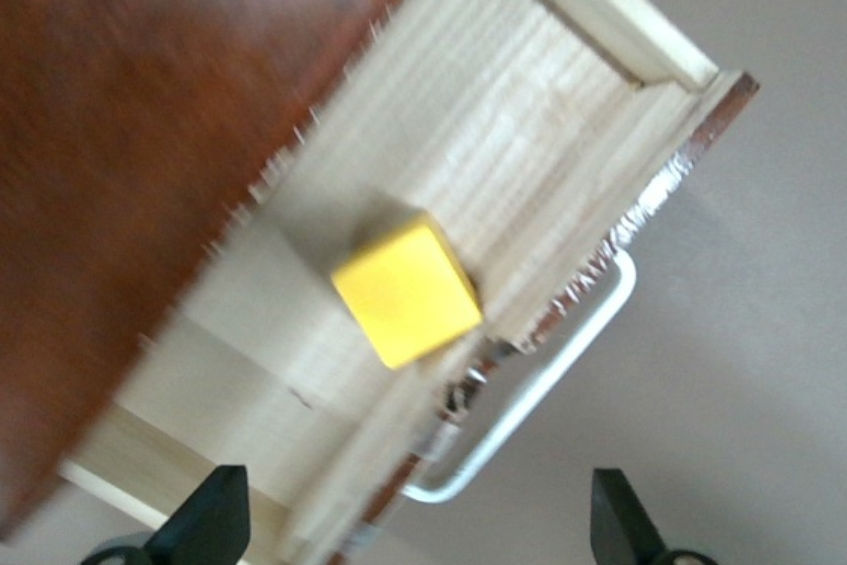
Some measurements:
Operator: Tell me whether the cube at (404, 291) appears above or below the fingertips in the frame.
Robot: above
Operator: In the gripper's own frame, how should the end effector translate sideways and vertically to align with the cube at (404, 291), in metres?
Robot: left: 0.013 meters; up: 0.048 meters
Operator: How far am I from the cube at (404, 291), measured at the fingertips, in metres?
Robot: 0.111 meters
